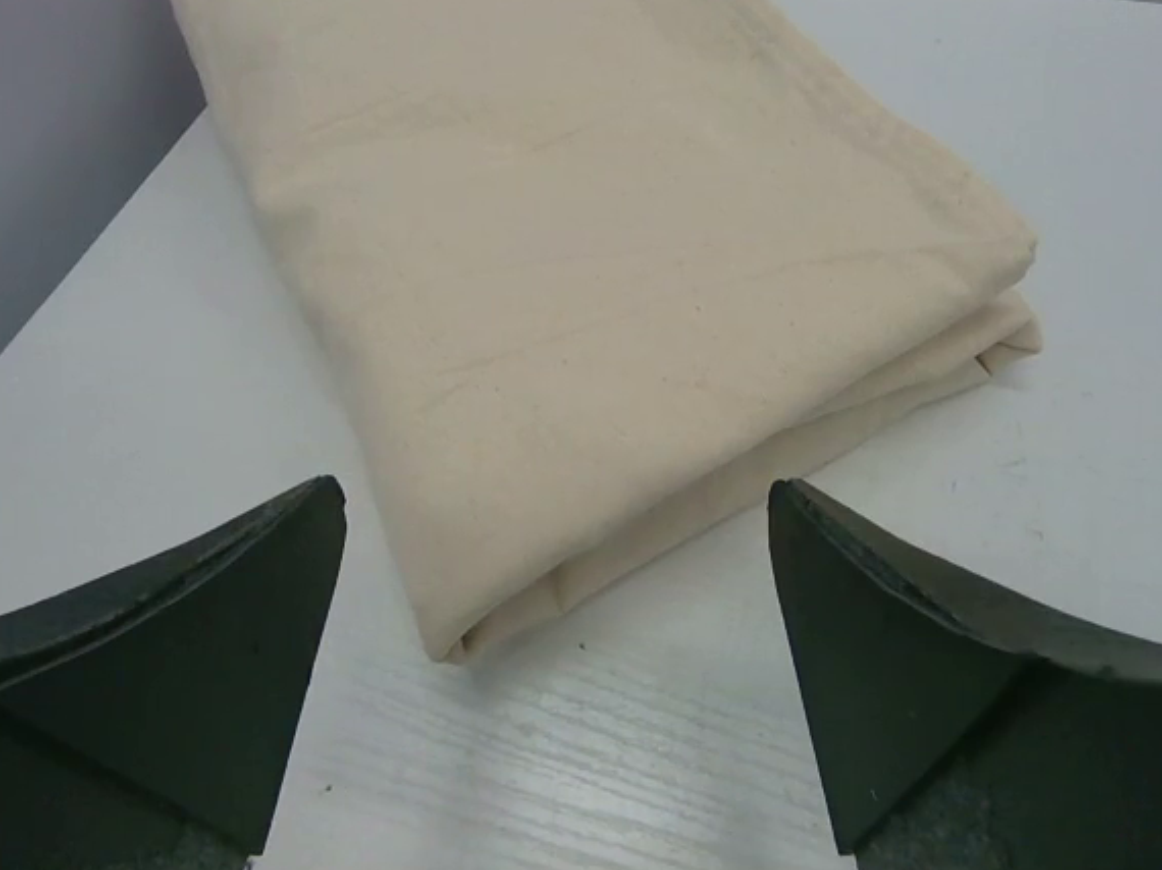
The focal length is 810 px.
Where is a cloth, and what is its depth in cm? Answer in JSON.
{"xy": [618, 261], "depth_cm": 21.6}
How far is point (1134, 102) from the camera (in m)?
0.34
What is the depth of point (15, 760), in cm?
6.4
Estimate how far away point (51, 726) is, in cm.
6.8
